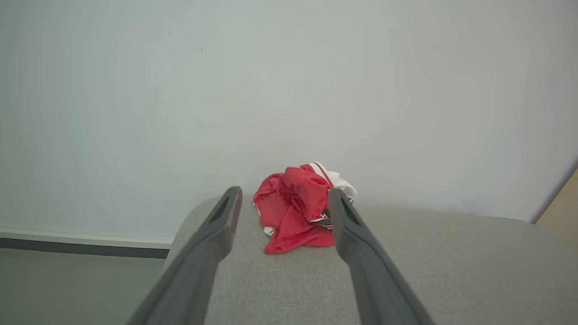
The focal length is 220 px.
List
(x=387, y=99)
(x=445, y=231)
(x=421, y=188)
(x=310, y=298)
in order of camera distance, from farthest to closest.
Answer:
(x=421, y=188) → (x=387, y=99) → (x=445, y=231) → (x=310, y=298)

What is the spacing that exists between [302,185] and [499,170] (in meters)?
0.81

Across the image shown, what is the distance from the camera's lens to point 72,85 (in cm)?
42.5

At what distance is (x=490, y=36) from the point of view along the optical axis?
51.6cm

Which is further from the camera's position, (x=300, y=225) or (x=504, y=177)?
(x=504, y=177)

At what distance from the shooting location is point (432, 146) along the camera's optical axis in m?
0.63

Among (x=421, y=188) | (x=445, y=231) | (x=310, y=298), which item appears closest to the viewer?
(x=310, y=298)

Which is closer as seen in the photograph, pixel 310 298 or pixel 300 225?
pixel 310 298

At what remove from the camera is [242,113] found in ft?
1.67

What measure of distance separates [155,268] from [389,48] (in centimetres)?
82.7

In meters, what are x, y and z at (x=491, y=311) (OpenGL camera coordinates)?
(0.273, -0.199, -0.276)

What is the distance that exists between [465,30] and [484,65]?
118 mm

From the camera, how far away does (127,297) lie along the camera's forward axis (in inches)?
20.64

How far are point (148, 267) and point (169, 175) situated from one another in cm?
28.9

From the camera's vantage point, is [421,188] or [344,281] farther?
[421,188]

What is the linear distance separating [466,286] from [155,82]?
64.8 centimetres

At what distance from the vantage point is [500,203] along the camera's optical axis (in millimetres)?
802

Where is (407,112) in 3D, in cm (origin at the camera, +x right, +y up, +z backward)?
(31.4, 12.8, -57.2)

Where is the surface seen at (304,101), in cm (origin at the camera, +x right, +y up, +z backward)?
(4.2, 14.1, -51.9)

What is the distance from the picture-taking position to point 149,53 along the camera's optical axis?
1.399 ft

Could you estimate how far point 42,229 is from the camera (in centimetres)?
55.2

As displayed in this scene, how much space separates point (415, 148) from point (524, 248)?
1.048 feet

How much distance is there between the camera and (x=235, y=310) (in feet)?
0.79
